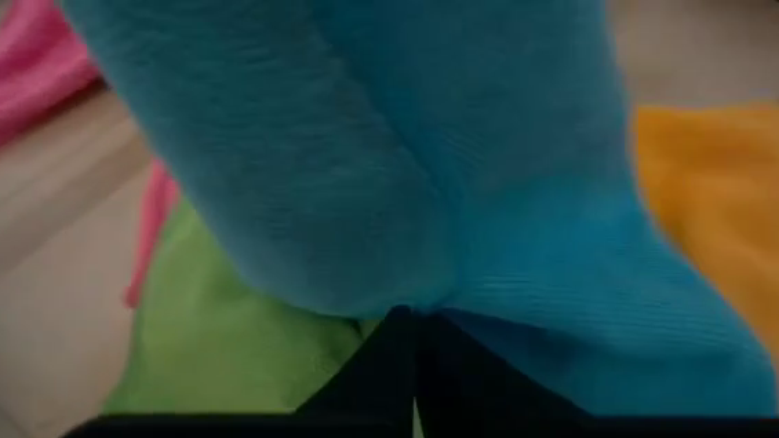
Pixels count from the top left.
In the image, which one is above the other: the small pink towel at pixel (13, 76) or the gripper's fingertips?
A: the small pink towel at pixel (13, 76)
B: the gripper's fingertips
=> A: the small pink towel at pixel (13, 76)
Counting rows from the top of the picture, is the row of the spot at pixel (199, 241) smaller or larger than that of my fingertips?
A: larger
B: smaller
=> B: smaller
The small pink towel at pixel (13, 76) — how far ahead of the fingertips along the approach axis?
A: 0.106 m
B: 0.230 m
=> B: 0.230 m
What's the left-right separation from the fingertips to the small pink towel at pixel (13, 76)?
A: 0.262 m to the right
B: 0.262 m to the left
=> B: 0.262 m to the left
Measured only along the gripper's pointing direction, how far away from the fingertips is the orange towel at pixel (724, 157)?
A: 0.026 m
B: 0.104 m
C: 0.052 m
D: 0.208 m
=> B: 0.104 m
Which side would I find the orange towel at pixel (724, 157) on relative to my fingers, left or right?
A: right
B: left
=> A: right
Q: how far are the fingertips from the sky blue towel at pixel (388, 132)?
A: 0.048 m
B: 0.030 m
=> A: 0.048 m
